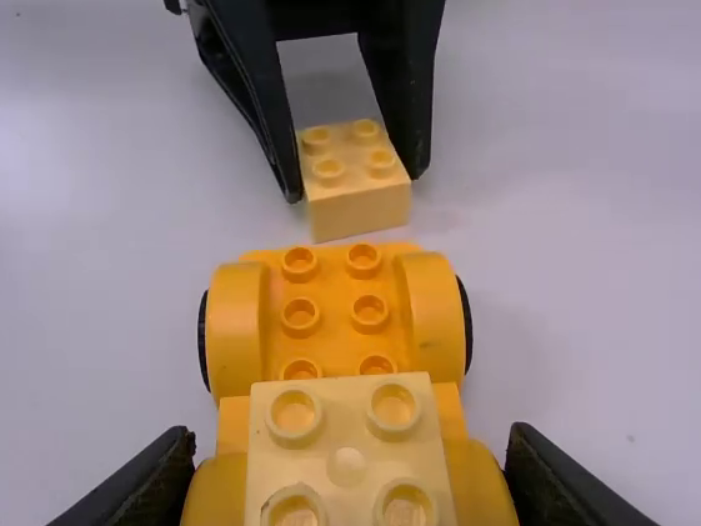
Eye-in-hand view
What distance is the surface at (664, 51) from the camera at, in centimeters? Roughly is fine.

23 centimeters.

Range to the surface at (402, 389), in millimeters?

84 millimeters.

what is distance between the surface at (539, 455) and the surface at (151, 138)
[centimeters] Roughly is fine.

18 centimeters.

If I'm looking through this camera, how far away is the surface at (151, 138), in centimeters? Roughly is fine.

20 centimeters.

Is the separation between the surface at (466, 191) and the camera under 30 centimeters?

Yep.

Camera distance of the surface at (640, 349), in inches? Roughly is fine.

5 inches.

